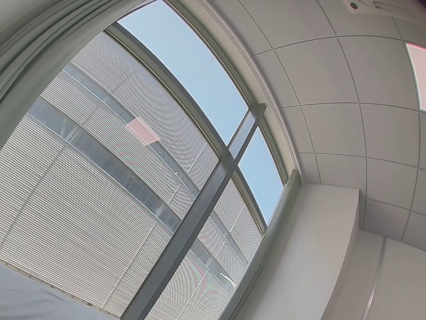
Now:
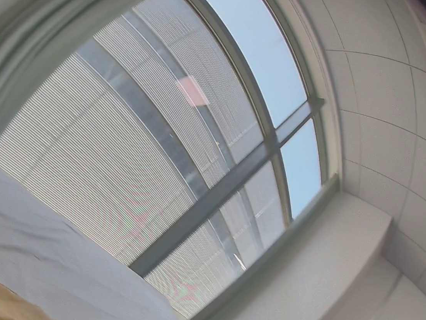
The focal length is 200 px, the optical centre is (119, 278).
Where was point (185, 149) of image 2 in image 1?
[149, 187]
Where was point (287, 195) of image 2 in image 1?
[255, 205]
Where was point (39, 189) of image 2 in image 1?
[14, 258]
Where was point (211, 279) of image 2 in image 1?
[206, 306]
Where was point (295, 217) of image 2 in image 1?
[269, 223]
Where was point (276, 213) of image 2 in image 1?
[249, 224]
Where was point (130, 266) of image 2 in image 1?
[124, 315]
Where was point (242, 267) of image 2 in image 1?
[232, 284]
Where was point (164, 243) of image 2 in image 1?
[151, 284]
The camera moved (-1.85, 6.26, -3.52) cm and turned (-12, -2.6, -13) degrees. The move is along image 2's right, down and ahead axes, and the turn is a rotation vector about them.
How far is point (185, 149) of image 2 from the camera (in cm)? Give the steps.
Same point in image 1: (149, 187)
Lens distortion: too large to triangulate
Depth by eye: about 115.8 cm
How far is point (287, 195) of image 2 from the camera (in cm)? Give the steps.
Same point in image 1: (255, 205)
Lens distortion: too large to triangulate
Depth by eye: about 156.5 cm
